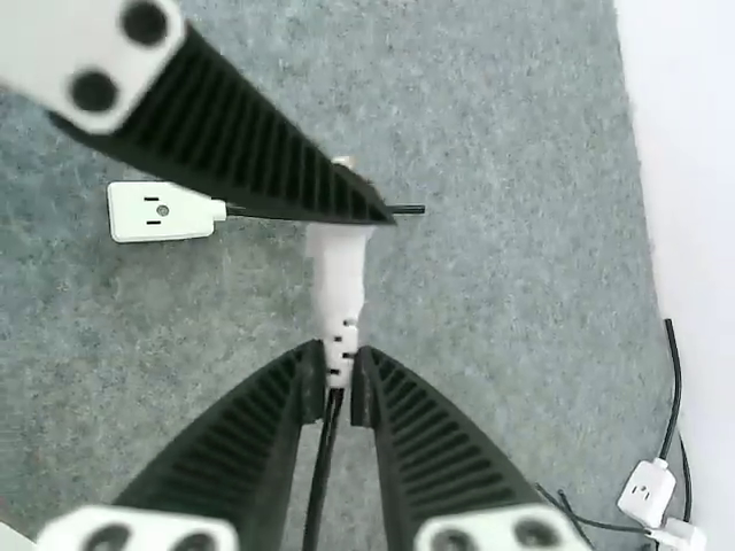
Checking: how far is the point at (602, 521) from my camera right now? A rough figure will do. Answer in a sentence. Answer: In camera coordinates, the point at (602, 521) has a depth of 45 centimeters.
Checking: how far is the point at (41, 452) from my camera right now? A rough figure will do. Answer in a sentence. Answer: In camera coordinates, the point at (41, 452) has a depth of 26 centimeters.
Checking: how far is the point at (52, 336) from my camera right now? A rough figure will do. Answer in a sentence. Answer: In camera coordinates, the point at (52, 336) has a depth of 26 centimeters.
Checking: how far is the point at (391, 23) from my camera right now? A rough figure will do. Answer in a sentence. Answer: In camera coordinates, the point at (391, 23) has a depth of 35 centimeters.
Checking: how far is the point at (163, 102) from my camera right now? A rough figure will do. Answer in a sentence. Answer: In camera coordinates, the point at (163, 102) has a depth of 8 centimeters.
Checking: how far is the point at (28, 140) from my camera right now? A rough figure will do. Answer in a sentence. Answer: In camera coordinates, the point at (28, 140) has a depth of 26 centimeters.
